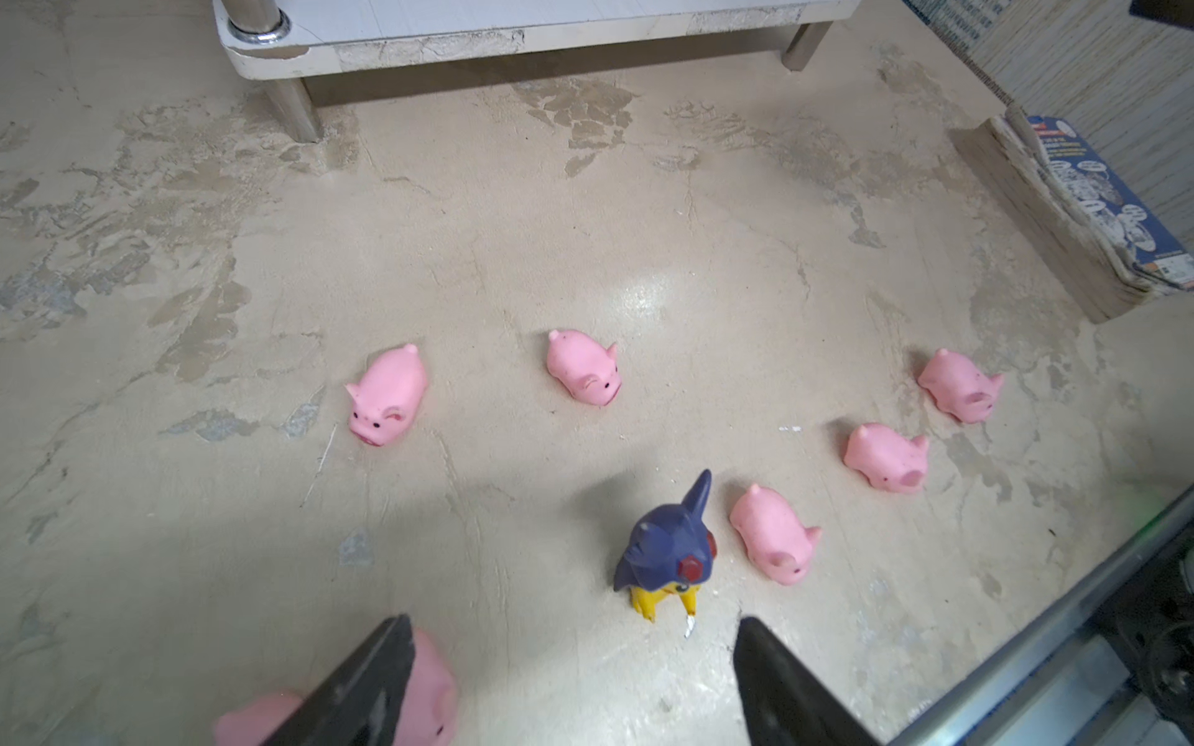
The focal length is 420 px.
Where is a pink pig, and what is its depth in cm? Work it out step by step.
Pixel: (781, 545)
Opposite edges: (751, 561), (793, 511)
Apparent span = sqrt((793 - 751)**2 + (561 - 511)**2) = 65 px
True span ~ 3.3 cm
Distance from the camera = focal length * true span / apparent span = 420 * 3.3 / 65 = 21.3 cm
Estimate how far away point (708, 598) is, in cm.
21.8
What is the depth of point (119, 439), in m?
0.20
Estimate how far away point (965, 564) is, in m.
0.25
